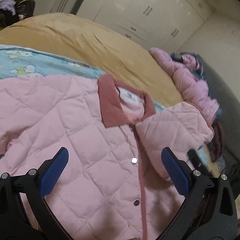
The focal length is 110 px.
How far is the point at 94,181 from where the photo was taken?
180mm

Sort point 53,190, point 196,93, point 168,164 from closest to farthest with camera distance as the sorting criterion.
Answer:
point 168,164 → point 53,190 → point 196,93

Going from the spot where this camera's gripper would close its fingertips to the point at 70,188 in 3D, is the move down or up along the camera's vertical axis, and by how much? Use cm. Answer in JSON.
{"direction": "down", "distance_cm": 8.1}

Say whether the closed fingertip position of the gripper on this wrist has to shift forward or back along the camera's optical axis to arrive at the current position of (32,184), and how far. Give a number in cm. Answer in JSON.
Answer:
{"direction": "back", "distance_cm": 8.4}

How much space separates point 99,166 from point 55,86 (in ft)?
0.654

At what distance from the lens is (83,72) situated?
331 mm

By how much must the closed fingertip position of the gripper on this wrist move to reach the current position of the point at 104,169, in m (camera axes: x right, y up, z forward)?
(-0.021, -0.065, 0.075)

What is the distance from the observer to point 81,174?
0.174 metres

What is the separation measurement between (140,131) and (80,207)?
0.227 metres

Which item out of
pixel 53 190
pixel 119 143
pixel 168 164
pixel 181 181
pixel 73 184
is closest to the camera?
pixel 181 181

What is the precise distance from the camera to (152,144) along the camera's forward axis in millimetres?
260

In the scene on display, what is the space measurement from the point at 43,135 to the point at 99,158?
0.371 feet

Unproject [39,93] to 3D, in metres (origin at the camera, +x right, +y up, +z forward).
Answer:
(-0.164, 0.054, 0.186)

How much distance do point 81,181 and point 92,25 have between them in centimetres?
127.2

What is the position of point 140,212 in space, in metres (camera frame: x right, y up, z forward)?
(0.047, -0.198, 0.182)

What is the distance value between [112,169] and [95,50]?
1.796ft

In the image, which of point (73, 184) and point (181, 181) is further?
point (73, 184)

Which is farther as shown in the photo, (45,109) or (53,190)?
(45,109)

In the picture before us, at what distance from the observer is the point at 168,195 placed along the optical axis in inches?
9.52

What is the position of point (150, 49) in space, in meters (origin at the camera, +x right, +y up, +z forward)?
(0.449, 0.990, 1.336)

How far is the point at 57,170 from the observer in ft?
0.267

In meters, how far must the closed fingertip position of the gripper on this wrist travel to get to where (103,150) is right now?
0.104

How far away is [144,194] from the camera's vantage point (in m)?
0.215

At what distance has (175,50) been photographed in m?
2.145

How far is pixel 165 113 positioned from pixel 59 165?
255 mm

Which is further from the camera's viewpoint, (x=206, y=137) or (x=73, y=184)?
(x=206, y=137)

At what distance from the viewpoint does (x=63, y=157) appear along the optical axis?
0.319 ft
